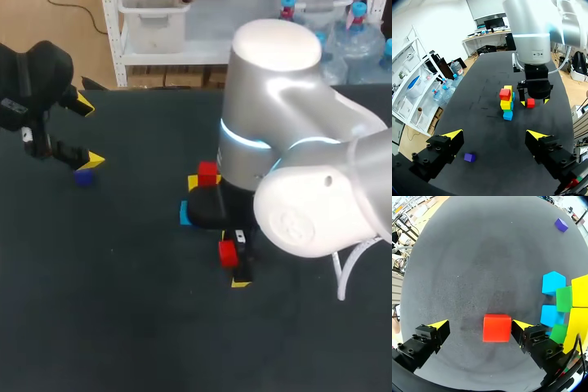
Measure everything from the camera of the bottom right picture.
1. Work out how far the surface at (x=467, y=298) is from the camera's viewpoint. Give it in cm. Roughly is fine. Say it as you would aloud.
twelve centimetres
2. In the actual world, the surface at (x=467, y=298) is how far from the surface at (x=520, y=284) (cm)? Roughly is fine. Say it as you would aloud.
eight centimetres
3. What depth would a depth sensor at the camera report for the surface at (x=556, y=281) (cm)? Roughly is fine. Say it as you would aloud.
nine centimetres
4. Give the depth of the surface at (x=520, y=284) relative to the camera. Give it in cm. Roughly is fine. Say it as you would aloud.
twelve centimetres
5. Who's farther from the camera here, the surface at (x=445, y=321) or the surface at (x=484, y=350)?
the surface at (x=484, y=350)
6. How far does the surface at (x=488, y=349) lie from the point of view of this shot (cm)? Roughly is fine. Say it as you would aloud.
eleven centimetres
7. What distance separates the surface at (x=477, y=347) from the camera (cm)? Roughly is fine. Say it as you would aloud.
eleven centimetres
